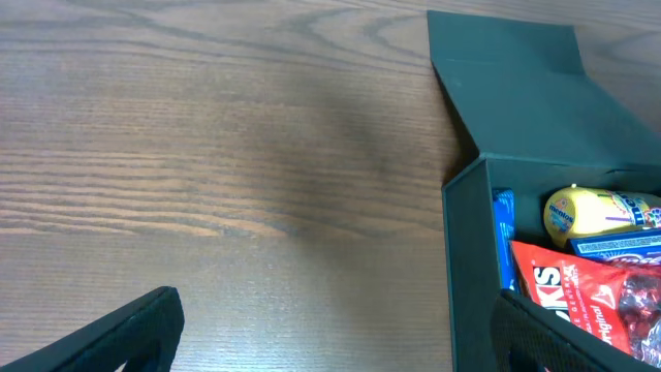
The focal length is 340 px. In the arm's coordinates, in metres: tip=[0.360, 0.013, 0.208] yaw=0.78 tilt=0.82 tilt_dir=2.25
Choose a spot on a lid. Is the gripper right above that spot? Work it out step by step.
Lid: pixel (540, 115)
Going straight down, the gripper lands at: (305, 310)
Offset right in the image ~ 0.225 m
Offset up in the image ~ 0.184 m
Image right, in the arm's axes = (cos(yaw), sin(yaw)) = (cos(0.78), sin(0.78)) = (0.711, 0.703)
Image up, in the arm's axes = (-sin(yaw), cos(yaw)) = (-0.703, 0.711)
Move = offset right * image right + offset up * image up = 0.225 * (0.711, 0.703) + 0.184 * (-0.703, 0.711) = (0.031, 0.289) m
Target = tip + move = (0.360, 0.013) + (0.031, 0.289) = (0.391, 0.302) m
Length of the move = sqrt(0.031**2 + 0.289**2) = 0.291 m
Lined up (within 0.02 m)? 0.291 >= 0.02, so no
